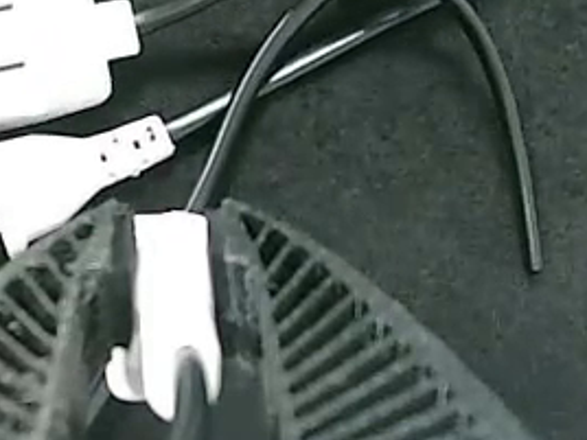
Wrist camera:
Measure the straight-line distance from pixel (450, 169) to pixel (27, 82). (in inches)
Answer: The distance is about 3.5in.
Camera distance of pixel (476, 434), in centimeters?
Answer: 9.4cm or so.
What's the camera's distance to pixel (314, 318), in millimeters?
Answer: Estimated at 112mm.
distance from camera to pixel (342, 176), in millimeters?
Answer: The camera is 208mm from pixel (342, 176).
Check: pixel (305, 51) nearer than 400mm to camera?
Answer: yes
